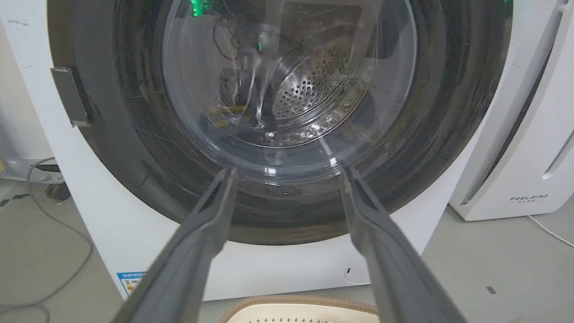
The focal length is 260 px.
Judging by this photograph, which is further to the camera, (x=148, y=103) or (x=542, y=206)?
(x=542, y=206)

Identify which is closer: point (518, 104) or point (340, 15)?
point (340, 15)

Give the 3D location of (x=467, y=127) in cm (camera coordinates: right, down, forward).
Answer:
(23.7, -4.4, 33.4)

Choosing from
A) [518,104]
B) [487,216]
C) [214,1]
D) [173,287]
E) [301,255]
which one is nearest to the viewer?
[173,287]

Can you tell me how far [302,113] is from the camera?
0.394 meters

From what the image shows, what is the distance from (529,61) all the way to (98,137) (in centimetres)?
83.3

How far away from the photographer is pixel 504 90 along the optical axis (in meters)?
0.624

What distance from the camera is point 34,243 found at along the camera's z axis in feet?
2.231

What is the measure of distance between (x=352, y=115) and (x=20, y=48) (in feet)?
1.323

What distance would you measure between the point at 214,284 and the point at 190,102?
1.166ft

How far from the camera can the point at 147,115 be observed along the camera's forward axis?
303 mm

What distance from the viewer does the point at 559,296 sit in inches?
23.10

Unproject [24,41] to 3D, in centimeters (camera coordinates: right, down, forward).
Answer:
(-27.0, -12.3, 25.7)

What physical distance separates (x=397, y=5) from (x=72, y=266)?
0.851m

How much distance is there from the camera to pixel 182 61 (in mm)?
308

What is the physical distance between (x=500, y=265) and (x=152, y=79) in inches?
35.36

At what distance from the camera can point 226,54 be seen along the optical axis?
1.068 feet

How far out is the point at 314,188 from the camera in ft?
1.277

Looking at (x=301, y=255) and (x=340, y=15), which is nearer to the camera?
(x=340, y=15)

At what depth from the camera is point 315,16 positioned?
12.39 inches

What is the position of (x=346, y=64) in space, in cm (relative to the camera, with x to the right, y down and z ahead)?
(8.2, -13.4, 35.9)

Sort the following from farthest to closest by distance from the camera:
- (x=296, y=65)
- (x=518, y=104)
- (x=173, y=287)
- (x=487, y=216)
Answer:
(x=487, y=216)
(x=518, y=104)
(x=296, y=65)
(x=173, y=287)
